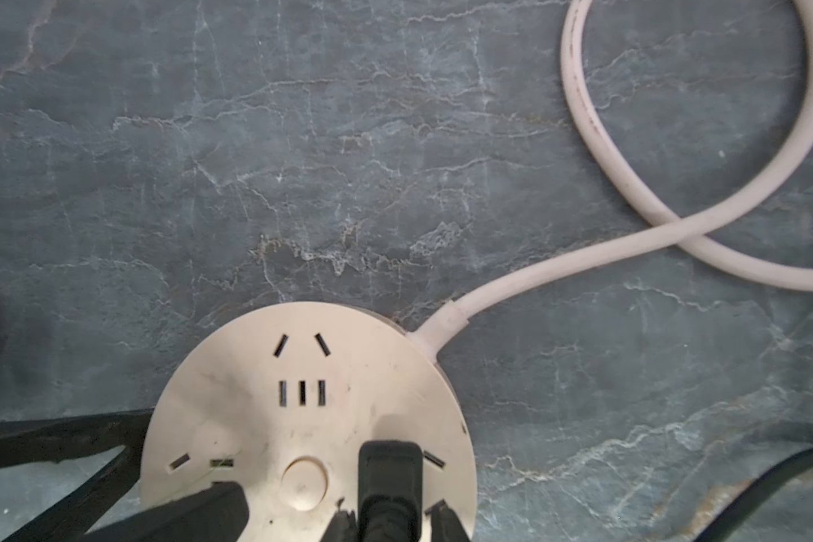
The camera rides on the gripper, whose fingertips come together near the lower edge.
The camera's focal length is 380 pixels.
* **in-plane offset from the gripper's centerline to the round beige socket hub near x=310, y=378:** 28 millimeters left, 17 millimeters up.
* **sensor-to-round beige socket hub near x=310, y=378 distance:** 120 millimeters.
